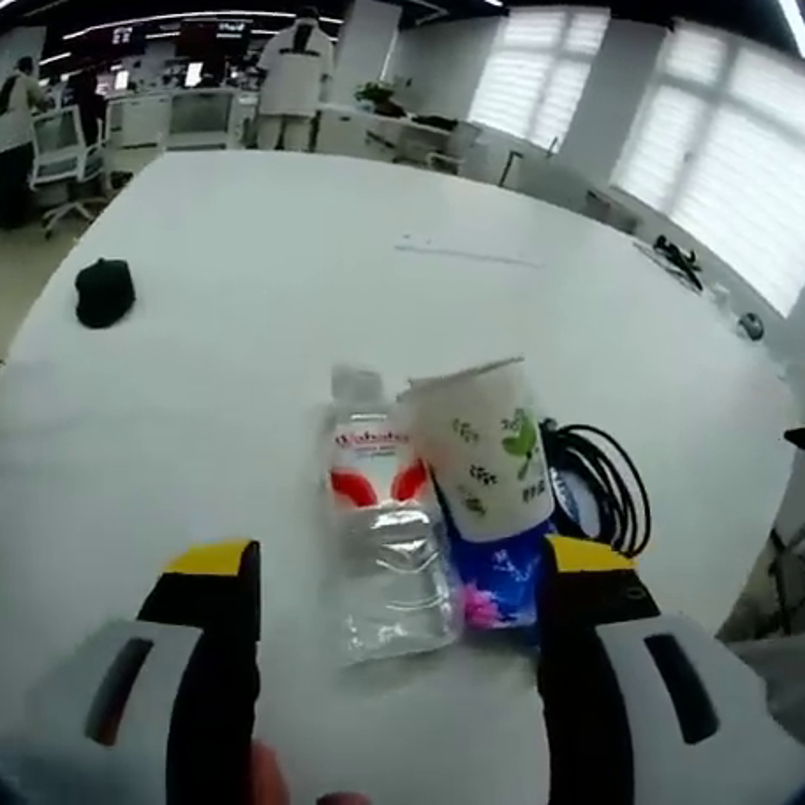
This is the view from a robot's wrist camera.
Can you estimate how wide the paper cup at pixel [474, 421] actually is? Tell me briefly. Best guess: 5.4 centimetres.
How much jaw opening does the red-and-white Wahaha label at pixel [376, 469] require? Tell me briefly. That'd be about 4.2 centimetres.
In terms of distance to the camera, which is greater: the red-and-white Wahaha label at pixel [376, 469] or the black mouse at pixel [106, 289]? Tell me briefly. Probably the black mouse.
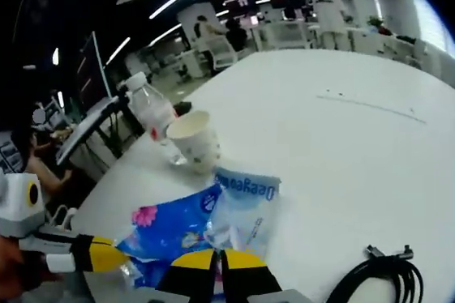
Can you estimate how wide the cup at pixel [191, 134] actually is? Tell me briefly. Best guess: 5.3 centimetres.
